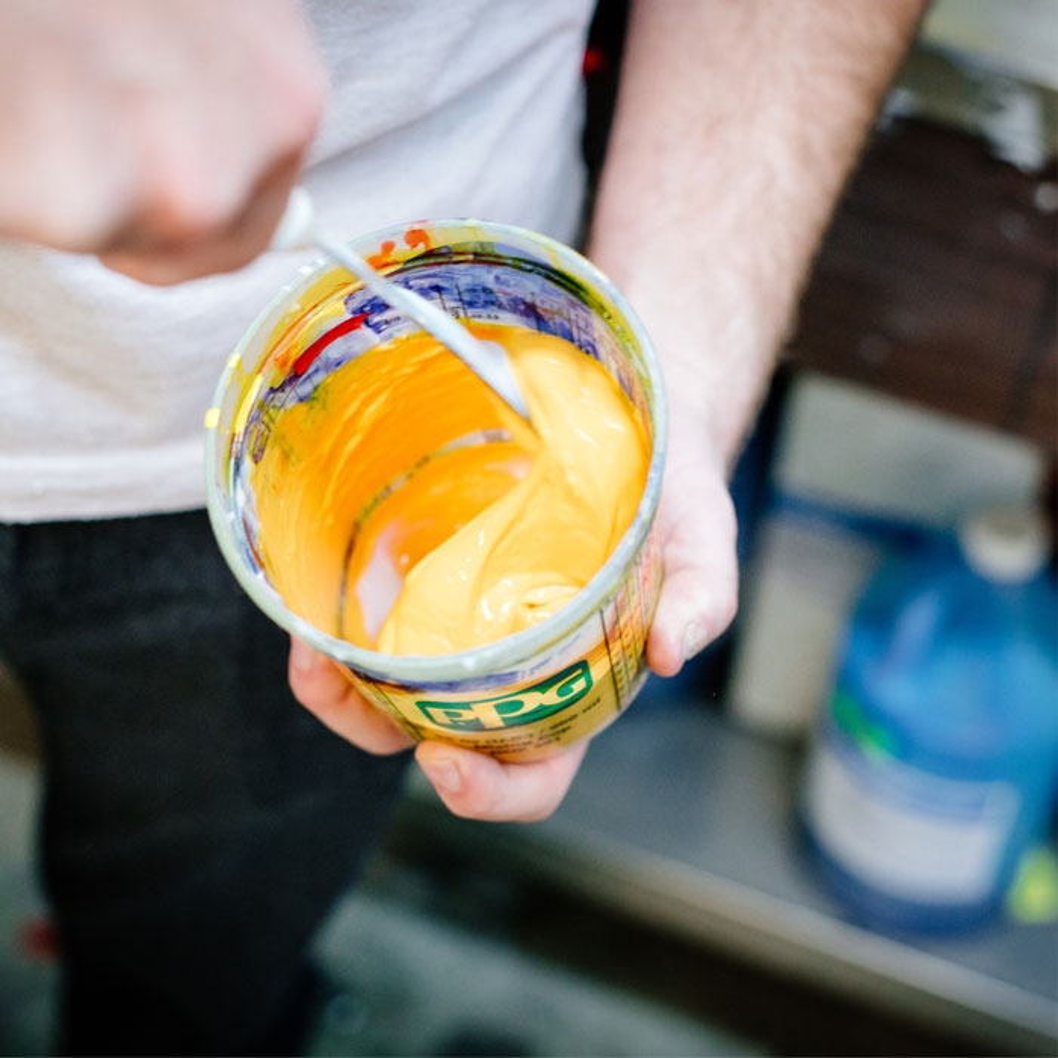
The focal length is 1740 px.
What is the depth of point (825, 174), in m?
0.664
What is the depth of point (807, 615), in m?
1.003
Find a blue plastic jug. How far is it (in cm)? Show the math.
Position in the image: (940, 729)
Endpoints: (892, 928), (992, 511)
Size in the image = √((992 − 892)² + (928 − 511)²) = 429 px
True size ≈ 22.9 cm
Distance = focal length × true size ÷ size in the image = 1740 × 22.9 ÷ 429 = 92.9 cm
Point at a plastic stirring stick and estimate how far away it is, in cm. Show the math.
Position in the image: (404, 300)
Endpoints: (286, 212), (528, 408)
Size in the image = √((528 − 286)² + (408 − 212)²) = 311 px
True size ≈ 8.5 cm
Distance = focal length × true size ÷ size in the image = 1740 × 8.5 ÷ 311 = 47.6 cm
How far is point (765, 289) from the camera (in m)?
0.665
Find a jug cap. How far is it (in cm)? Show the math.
Position in the image: (1005, 543)
Endpoints: (959, 535), (1046, 550)
Size in the image = √((1046 − 959)² + (550 − 535)²) = 88 px
True size ≈ 4.5 cm
Distance = focal length × true size ÷ size in the image = 1740 × 4.5 ÷ 88 = 89.0 cm
